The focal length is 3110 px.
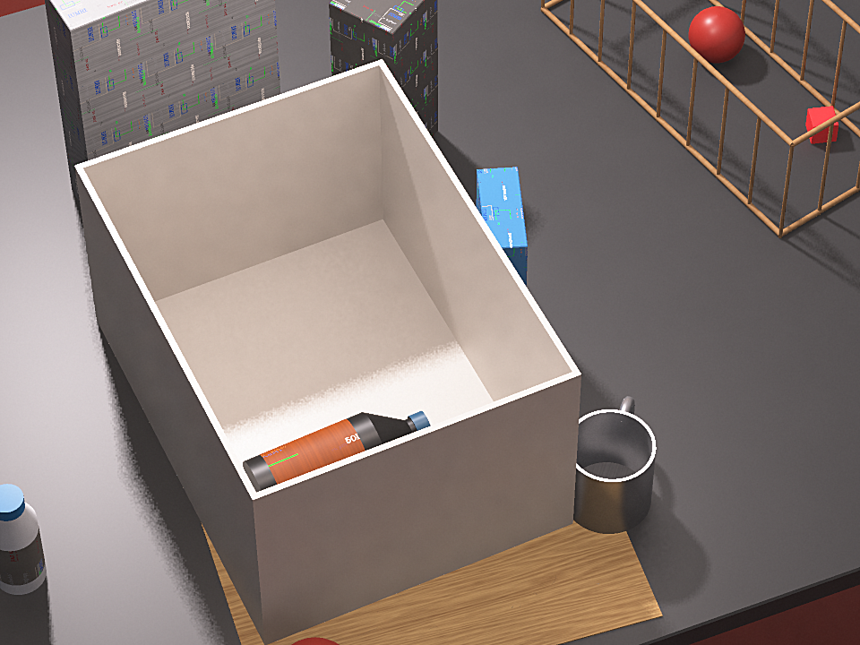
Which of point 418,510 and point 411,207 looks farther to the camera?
point 411,207

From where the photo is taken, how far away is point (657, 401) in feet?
9.407

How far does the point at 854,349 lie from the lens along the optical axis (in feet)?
9.527

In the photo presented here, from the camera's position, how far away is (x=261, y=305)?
9.626ft

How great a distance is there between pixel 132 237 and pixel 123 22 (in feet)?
0.651

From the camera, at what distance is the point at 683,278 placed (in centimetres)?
295.8

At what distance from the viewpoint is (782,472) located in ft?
9.242

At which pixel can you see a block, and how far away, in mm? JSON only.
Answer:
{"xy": [817, 120], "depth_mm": 3048}

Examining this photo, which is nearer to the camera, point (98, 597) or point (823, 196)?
point (98, 597)

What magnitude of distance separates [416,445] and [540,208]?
49.9 cm

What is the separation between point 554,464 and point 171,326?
1.420 feet

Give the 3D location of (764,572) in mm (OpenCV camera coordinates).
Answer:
(296, 221, 2750)

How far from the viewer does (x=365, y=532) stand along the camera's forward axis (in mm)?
2641

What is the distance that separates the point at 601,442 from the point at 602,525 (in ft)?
0.256

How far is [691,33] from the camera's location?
10.192 ft

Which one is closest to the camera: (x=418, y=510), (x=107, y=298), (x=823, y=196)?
(x=418, y=510)

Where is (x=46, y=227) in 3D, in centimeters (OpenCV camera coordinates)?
(-37.0, -9.2, 300.0)

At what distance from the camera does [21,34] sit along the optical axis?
3.159 meters
